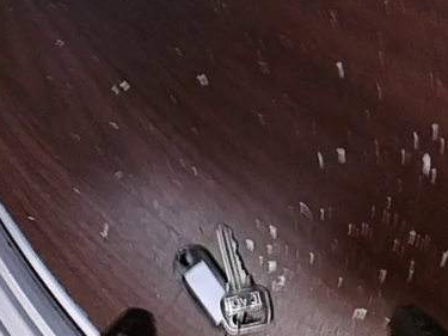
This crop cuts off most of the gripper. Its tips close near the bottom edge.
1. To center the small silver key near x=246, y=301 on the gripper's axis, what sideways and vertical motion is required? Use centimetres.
Left: 1.2 cm, down: 6.9 cm.
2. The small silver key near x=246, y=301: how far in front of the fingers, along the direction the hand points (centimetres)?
About 6.8 cm.
